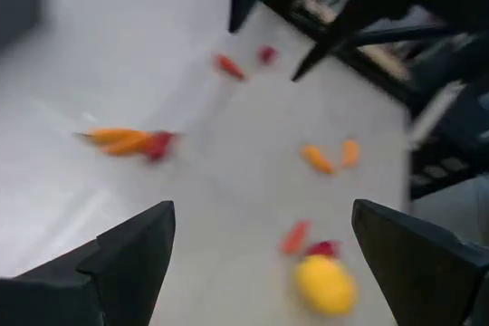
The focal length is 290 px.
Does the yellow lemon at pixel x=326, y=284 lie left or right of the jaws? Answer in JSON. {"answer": "right"}
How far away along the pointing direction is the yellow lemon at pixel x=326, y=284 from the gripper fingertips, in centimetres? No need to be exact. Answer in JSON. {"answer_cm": 14}
